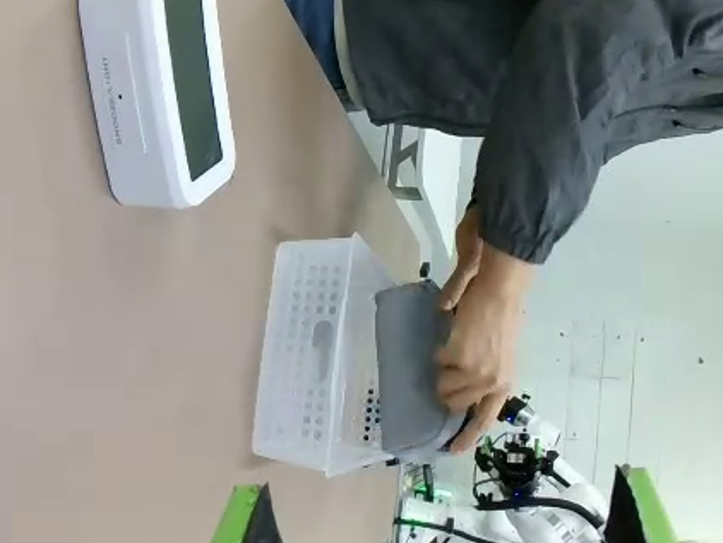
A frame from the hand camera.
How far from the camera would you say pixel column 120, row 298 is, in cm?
Somewhere near 34.1 cm.
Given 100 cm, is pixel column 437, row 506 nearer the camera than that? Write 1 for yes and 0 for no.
0
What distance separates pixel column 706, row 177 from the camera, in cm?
Approximately 282.3 cm.
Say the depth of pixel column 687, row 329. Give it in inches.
Around 119.2 in.
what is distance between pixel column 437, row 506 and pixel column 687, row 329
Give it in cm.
Around 185.2 cm.
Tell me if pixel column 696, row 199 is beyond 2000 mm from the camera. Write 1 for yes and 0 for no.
1
